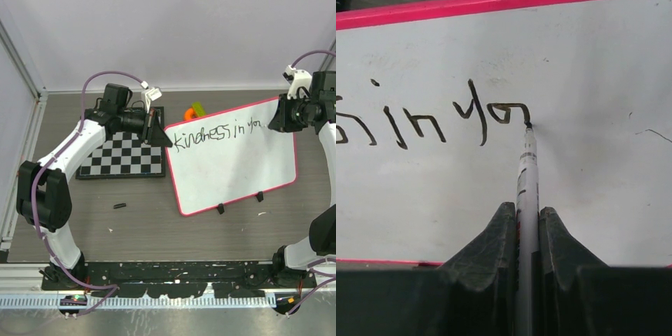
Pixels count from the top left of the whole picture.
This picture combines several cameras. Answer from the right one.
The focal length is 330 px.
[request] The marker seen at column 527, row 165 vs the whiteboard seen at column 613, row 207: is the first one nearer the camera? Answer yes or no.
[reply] yes
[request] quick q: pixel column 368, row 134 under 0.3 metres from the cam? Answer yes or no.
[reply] yes
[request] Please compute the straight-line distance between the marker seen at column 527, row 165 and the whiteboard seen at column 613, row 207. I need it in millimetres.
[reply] 120 millimetres
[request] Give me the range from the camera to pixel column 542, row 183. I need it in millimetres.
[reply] 230 millimetres
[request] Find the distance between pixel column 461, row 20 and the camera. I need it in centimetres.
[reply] 14.2 centimetres
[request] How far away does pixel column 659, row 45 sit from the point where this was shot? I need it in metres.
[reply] 0.134 metres
